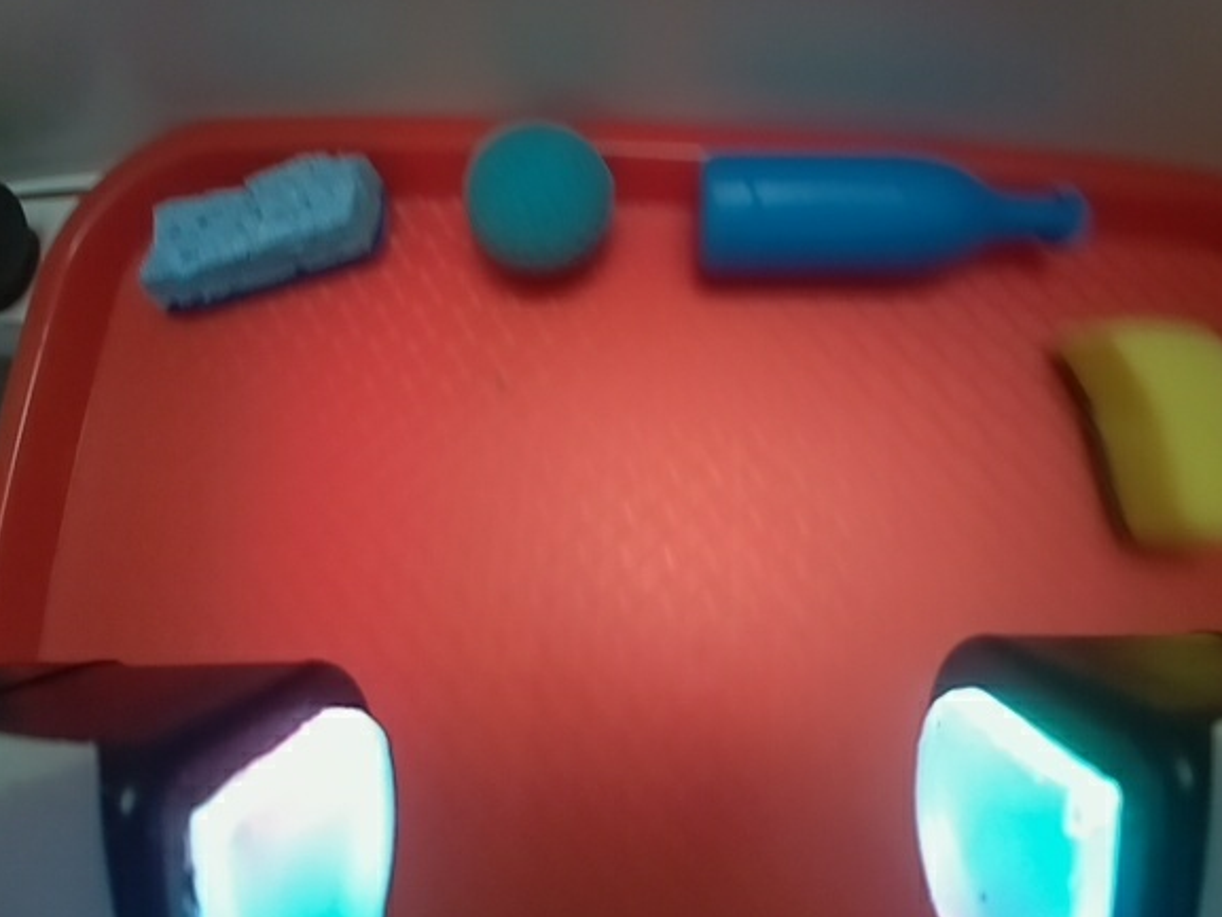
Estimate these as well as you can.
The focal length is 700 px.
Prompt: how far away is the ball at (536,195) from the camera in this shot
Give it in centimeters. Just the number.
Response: 19.4

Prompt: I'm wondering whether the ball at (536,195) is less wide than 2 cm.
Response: No

